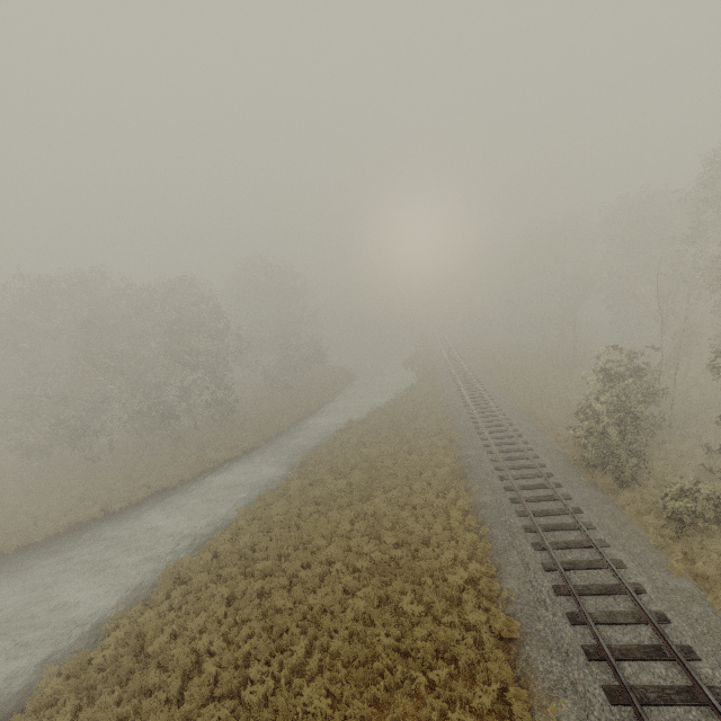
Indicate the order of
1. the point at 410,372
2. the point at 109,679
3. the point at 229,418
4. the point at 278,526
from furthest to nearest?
1. the point at 410,372
2. the point at 229,418
3. the point at 278,526
4. the point at 109,679

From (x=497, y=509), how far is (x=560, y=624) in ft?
18.9

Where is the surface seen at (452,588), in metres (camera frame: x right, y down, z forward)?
(3.23, 8.03, 12.70)

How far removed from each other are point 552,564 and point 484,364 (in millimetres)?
34655

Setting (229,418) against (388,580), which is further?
(229,418)

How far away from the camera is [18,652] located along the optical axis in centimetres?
1317

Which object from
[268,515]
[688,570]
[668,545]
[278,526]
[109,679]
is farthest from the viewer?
[268,515]

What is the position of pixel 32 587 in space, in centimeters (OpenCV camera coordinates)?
(-1516, 1048, 1664)

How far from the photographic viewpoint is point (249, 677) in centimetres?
1062

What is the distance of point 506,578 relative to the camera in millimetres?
12125

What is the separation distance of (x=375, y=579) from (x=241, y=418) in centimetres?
2658

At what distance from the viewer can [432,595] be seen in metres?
12.3

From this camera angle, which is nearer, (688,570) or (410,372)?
(688,570)

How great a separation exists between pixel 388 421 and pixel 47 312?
2892 centimetres

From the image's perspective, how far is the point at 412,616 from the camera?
11.5 meters

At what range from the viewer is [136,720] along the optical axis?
9.59 metres

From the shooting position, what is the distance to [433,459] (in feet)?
71.7

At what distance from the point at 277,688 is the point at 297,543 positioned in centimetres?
630

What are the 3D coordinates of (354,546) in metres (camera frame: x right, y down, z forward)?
(-0.27, 8.11, 15.67)

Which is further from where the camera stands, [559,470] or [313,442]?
[313,442]
